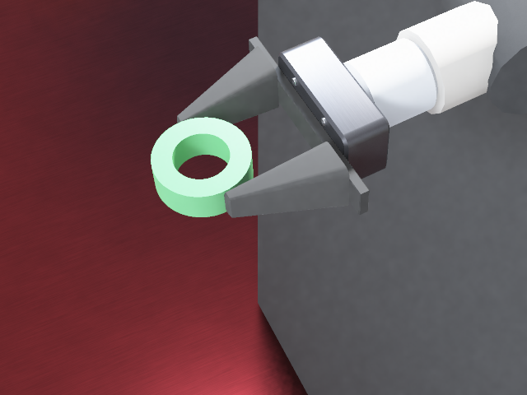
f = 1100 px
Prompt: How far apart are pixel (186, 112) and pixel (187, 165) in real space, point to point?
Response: ~1.39 m

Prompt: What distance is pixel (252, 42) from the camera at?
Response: ~0.65 m

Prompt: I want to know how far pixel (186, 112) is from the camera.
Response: ~0.62 m

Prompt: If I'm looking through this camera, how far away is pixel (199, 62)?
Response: ~2.16 m

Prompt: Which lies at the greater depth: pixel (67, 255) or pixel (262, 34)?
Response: pixel (67, 255)

